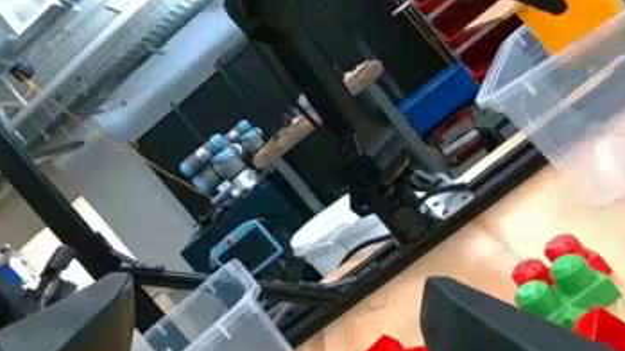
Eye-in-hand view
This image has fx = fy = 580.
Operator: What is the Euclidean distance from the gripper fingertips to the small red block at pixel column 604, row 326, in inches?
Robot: 10.4
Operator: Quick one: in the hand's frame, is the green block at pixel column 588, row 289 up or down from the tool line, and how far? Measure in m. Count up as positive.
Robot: -0.155
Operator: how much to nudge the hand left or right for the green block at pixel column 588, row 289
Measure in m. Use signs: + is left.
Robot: -0.250
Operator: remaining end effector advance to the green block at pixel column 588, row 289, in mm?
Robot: 272
